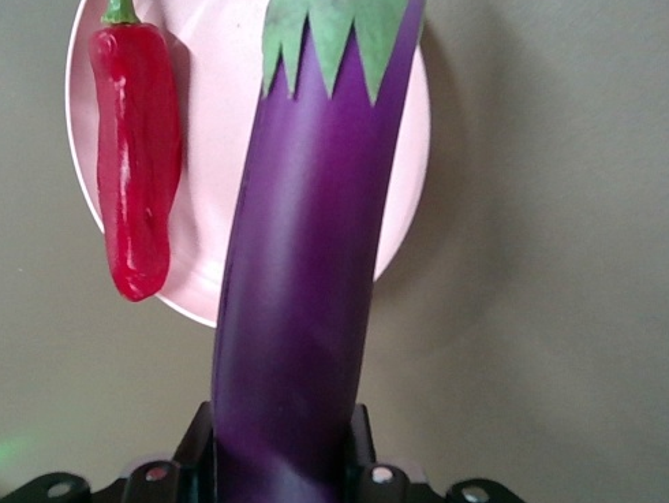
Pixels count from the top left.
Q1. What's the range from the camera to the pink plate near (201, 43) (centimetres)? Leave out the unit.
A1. 25.7

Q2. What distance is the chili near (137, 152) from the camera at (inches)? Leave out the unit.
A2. 9.7

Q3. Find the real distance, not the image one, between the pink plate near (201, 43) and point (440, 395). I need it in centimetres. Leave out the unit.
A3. 20.7

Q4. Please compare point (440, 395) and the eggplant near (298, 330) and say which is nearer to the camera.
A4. eggplant near (298, 330)

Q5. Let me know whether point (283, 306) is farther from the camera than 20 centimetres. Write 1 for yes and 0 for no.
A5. 0

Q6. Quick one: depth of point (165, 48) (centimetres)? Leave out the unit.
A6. 25.0

